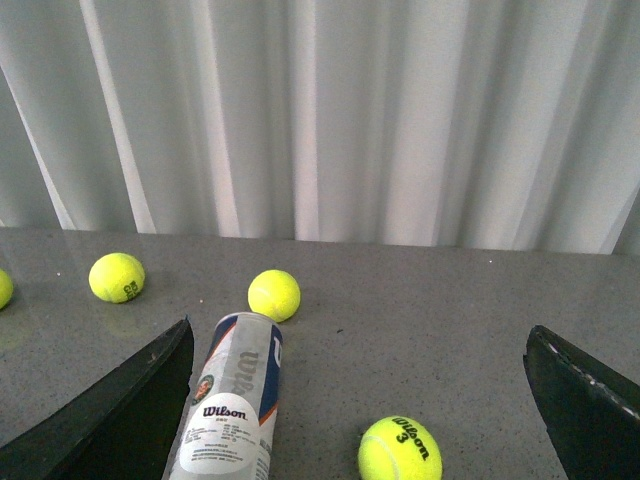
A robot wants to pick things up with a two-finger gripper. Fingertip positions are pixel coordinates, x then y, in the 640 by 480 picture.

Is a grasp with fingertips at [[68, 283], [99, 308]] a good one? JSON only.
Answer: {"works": false, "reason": "misses"}

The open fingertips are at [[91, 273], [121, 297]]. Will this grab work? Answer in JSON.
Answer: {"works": true}

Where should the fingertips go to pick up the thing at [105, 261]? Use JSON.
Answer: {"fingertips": [[85, 289], [146, 265]]}

